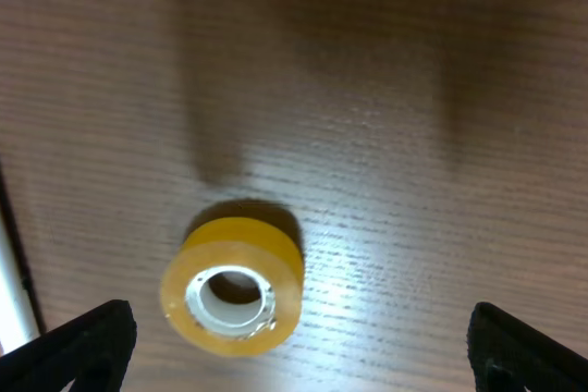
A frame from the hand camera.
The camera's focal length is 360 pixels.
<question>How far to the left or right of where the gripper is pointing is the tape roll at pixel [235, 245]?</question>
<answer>Left: 2 cm</answer>
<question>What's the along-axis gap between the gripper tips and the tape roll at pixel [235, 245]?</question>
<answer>3 cm</answer>
